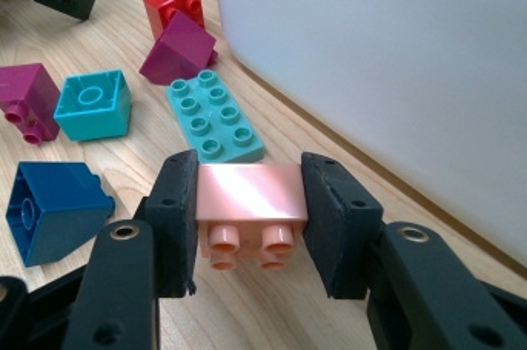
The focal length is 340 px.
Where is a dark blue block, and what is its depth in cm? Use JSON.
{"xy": [60, 208], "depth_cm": 12.8}
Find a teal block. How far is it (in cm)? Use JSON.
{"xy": [218, 132], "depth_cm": 16.5}
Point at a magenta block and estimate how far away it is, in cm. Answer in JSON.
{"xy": [22, 89], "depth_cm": 16.8}
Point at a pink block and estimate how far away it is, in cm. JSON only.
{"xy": [251, 203], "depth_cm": 9.6}
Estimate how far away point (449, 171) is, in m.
0.113
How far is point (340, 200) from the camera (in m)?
0.077
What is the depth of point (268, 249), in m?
0.094
